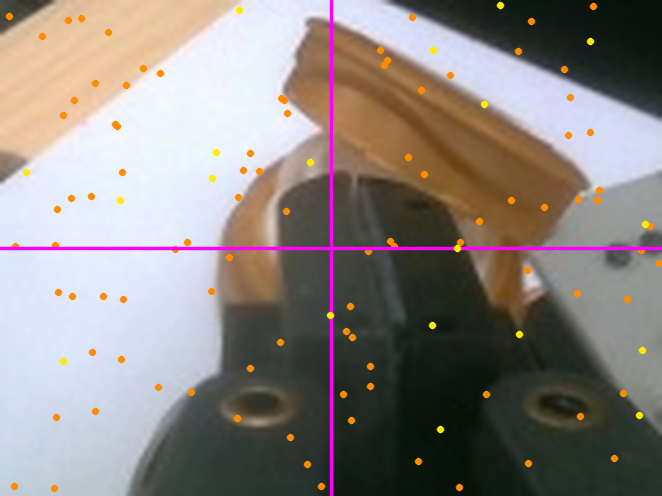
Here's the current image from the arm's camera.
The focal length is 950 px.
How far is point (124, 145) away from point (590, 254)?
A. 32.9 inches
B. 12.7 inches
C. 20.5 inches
B
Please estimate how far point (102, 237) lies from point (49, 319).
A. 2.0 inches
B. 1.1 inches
A
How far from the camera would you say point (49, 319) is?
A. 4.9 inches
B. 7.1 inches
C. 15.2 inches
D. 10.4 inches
C
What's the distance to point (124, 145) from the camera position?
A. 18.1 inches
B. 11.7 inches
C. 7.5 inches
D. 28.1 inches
A
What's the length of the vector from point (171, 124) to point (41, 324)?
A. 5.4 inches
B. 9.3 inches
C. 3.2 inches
A
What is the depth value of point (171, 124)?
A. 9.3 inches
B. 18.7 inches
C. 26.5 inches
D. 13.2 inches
B
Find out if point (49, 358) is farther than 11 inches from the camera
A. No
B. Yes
B
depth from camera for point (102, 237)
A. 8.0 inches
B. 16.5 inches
B
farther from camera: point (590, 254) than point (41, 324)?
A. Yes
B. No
B
